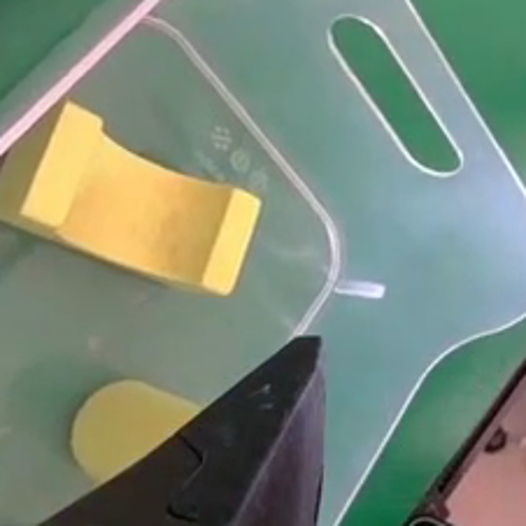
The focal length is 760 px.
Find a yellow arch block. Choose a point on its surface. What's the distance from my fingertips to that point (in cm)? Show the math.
Where the fingertips would meet: pixel (427, 372), depth ~ 11.0 cm
Yellow arch block: pixel (152, 219), depth ~ 20.6 cm
Forward = object depth - fingertip depth = 20.6 - 11.0 = 9.6 cm
Right of the fingertips ~ -6.6 cm
Down from the fingertips ~ -2.5 cm
Distance = sqrt(forward**2 + right**2 + down**2) = sqrt(9.6**2 + (-6.6)**2 + (-2.5)**2) = 11.9 cm
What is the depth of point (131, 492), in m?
0.06
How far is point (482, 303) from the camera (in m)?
0.33
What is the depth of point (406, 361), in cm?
30.5
